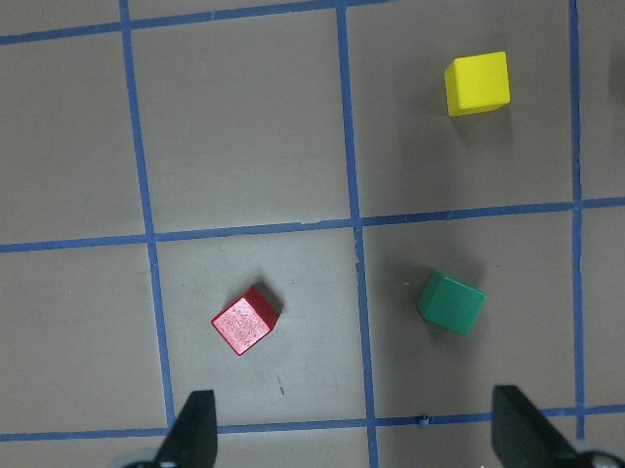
- How far must the fingertips go to be at the block at (476,78)? [cm]
- 37.9 cm
